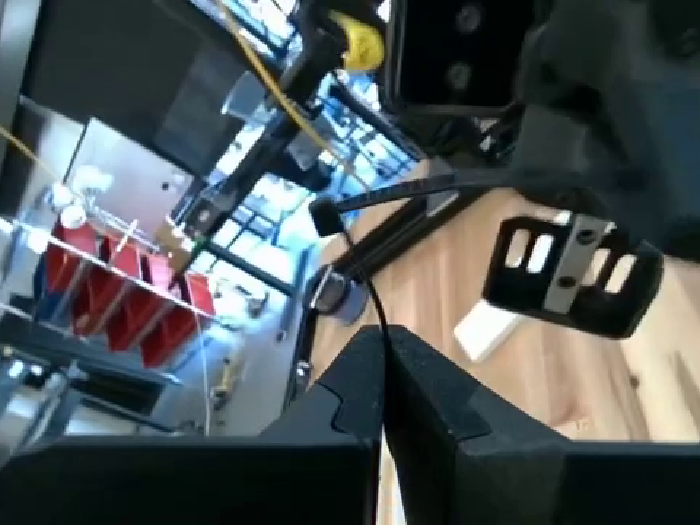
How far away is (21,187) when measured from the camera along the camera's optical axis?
11.600 ft

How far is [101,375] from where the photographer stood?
369.7 cm

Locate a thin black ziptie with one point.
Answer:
(382, 196)

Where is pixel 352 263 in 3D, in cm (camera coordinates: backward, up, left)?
(-77.5, -0.1, -0.3)

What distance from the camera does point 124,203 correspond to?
3514mm

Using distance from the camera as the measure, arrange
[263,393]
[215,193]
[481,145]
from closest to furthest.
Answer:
[481,145], [215,193], [263,393]

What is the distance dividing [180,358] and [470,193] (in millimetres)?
3965

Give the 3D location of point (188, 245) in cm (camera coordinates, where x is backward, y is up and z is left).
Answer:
(-264.3, 9.4, 91.0)

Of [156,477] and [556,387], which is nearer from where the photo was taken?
[156,477]

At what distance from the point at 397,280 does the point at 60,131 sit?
12.046 feet

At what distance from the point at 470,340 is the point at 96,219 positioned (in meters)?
3.50

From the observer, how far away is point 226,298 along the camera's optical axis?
13.832ft

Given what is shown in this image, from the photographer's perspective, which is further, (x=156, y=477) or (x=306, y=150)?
(x=306, y=150)

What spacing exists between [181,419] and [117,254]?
1445 mm

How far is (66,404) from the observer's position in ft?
10.73

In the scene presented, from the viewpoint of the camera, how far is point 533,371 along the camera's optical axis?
0.40 meters

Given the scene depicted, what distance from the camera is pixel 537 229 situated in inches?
7.73

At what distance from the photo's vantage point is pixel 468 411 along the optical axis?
2.57 inches
